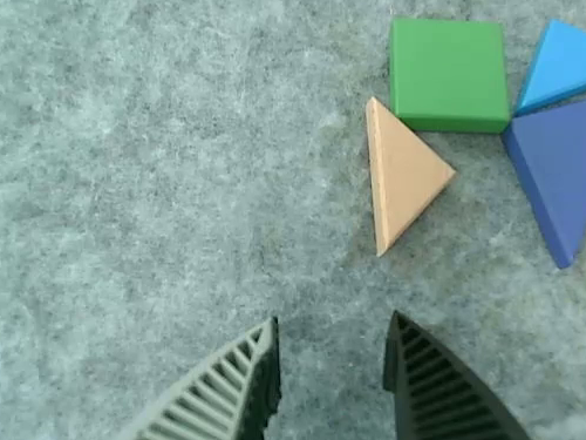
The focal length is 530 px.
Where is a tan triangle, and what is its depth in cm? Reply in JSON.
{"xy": [410, 174], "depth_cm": 15.3}
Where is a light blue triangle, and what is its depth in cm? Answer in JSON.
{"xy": [574, 62], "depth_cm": 16.8}
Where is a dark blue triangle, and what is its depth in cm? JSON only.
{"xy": [561, 147], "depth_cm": 16.2}
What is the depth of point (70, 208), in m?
0.151
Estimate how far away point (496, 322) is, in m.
0.156
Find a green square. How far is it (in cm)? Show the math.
Location: (449, 86)
Endpoints: (390, 75), (504, 75)
Size in the image = 504 - 390 = 114 px
Physical size ~ 3.5 cm
Depth = focal length * physical size / size in the image = 530 * 3.5 / 114 = 16.3 cm
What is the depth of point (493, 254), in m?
0.160
